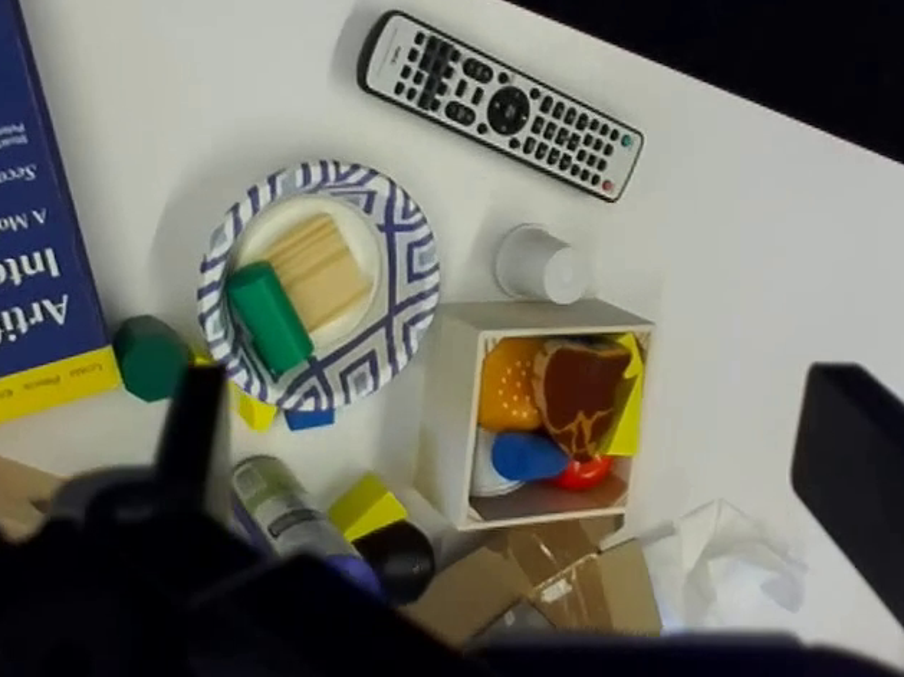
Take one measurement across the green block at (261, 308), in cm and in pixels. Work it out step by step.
True size ≈ 6.6 cm
Opposite edges: (241, 269), (293, 366)
Apparent size = sqrt((293 - 241)^2 + (366 - 269)^2) = 110 px
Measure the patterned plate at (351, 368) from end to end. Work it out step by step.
True size ≈ 15.2 cm
Opposite edges: (318, 161), (318, 408)
Apparent size = 408 - 161 = 247 px
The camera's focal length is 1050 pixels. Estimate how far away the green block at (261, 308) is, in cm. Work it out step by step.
Distance from the camera = focal length * true size / apparent size = 1050 * 6.6 / 110 = 63.0 cm
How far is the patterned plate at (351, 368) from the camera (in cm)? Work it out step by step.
Distance from the camera = focal length * true size / apparent size = 1050 * 15.2 / 247 = 64.6 cm
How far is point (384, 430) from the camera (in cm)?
70.4
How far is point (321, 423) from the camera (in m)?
0.667
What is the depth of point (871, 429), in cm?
13.7
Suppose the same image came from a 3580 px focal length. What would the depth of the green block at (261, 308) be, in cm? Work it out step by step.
Distance from the camera = focal length * true size / apparent size = 3580 * 6.6 / 110 = 214.8 cm
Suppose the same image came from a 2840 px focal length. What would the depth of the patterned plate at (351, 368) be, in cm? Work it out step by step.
Distance from the camera = focal length * true size / apparent size = 2840 * 15.2 / 247 = 174.8 cm
